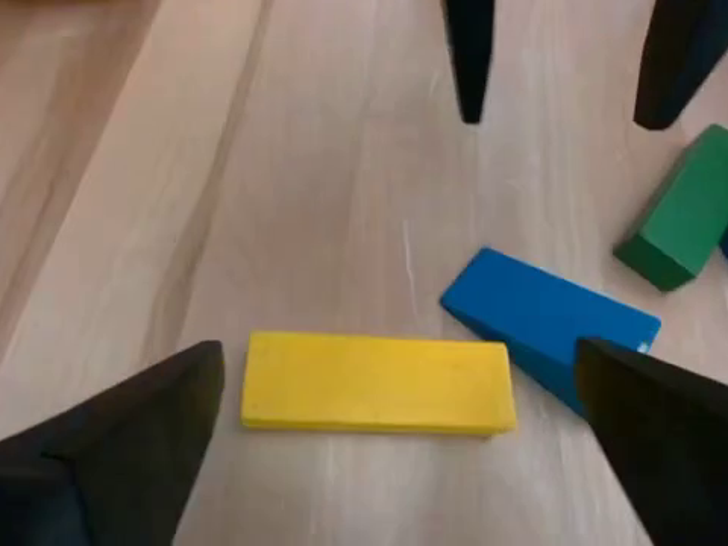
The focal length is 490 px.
1. Which way in the image would the yellow bar need to slide to cover the green block located at (671, 243), right or left?
right
2. If you push the green block located at (671, 243) toward the centre of the photo, on which side of it are you, left or right?
right
3. Would the yellow bar have a bigger row number than the green block located at (671, 243) in an image array where row 0 is the top?
yes
